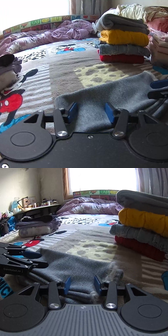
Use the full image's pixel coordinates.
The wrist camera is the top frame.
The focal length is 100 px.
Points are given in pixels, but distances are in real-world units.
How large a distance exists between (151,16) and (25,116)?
34.17 inches

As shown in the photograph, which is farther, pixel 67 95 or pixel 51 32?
pixel 51 32

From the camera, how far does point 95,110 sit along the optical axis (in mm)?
143

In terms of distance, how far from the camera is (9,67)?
0.851 feet

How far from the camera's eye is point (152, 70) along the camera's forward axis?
292 mm

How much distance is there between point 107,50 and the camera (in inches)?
12.89

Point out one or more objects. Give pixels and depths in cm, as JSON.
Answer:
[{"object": "folded grey knit garment", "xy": [103, 93], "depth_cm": 16.3}, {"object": "purple duvet", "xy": [45, 37], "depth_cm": 106.7}, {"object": "Mickey Mouse blanket", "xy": [64, 67], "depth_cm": 34.0}]

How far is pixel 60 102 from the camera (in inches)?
6.10

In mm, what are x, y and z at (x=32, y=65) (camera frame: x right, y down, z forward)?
(-242, -86, 405)

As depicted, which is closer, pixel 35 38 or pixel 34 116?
pixel 34 116

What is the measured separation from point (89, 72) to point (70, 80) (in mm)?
72

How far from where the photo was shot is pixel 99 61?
37.3 cm

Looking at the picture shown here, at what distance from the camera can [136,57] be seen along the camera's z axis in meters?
0.340

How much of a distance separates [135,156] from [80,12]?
73.02 inches

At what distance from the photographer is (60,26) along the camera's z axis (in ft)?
4.287

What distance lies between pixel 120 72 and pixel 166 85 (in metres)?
0.158

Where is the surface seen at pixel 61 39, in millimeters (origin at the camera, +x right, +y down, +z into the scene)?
(-296, -577, 1135)

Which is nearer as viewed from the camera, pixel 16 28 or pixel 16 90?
pixel 16 90
